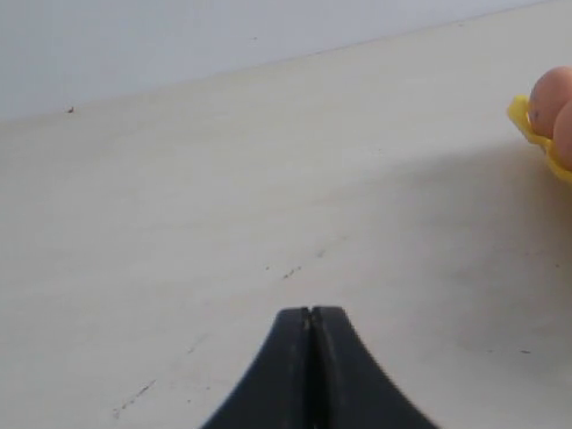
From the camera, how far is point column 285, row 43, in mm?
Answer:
648 millimeters
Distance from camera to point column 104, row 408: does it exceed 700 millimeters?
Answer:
no
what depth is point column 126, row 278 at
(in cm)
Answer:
40.3 centimeters
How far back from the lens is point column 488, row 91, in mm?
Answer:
518 millimeters
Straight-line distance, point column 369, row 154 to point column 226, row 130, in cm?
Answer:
15.4 centimeters
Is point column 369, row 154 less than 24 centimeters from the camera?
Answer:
no
